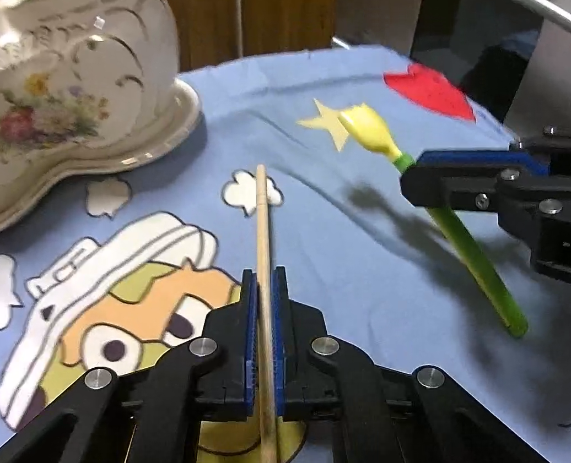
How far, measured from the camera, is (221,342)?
0.087 metres

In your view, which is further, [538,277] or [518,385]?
[538,277]

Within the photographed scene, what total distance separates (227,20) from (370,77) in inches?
34.70

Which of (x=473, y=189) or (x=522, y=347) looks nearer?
(x=473, y=189)

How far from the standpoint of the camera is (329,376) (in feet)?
0.254

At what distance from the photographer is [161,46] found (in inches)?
5.41

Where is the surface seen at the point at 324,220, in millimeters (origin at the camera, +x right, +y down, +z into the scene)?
(20, -5, 171)

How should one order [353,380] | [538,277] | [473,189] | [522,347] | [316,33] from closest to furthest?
[353,380] < [473,189] < [522,347] < [538,277] < [316,33]

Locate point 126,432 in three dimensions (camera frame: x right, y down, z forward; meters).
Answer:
(-0.036, 0.049, 0.064)

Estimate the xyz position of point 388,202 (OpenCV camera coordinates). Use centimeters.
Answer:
(5.6, -1.5, 17.8)

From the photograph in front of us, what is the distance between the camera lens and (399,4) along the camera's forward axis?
0.424 metres

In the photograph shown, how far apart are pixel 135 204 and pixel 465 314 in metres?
0.177

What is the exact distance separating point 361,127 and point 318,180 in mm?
53

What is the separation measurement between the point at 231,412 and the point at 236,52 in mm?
1153

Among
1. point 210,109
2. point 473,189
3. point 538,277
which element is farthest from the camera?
point 210,109

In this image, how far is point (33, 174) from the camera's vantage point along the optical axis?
0.143 meters

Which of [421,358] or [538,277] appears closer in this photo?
[421,358]

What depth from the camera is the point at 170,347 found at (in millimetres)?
129

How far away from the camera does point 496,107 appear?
38.5cm

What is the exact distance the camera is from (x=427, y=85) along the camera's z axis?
25.8 cm

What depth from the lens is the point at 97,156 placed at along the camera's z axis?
0.158 metres

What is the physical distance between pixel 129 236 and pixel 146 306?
0.041 meters

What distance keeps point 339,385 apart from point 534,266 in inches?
2.40
